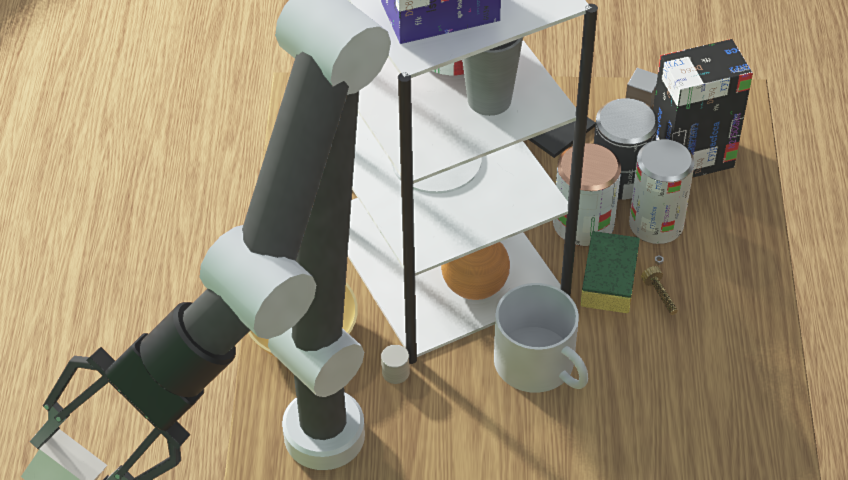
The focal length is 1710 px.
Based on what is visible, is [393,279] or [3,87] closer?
[393,279]

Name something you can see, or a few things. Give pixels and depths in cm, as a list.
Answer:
- mug [537,327]: 197.4 cm
- can [592,192]: 197.2 cm

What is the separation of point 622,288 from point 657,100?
0.830 feet

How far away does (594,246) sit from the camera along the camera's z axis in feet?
6.58

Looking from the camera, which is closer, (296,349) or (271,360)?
(296,349)

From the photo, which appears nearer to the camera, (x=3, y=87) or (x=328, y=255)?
(x=328, y=255)

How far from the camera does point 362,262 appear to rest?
6.676 feet

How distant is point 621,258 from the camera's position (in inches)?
78.54

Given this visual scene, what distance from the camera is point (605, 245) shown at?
6.586 ft

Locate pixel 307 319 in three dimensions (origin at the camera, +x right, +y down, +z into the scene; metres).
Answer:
(-0.115, 0.078, 1.687)

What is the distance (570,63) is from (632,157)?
1257mm

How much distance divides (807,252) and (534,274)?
109.1 centimetres

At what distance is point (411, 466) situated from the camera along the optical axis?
1862mm

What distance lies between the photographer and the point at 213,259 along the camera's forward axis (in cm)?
143.3

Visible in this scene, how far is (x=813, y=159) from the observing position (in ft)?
10.20

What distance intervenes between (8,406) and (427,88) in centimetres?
127.3

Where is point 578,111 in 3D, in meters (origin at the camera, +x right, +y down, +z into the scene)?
(0.159, -0.132, 1.760)

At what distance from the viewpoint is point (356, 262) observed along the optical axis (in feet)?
6.68
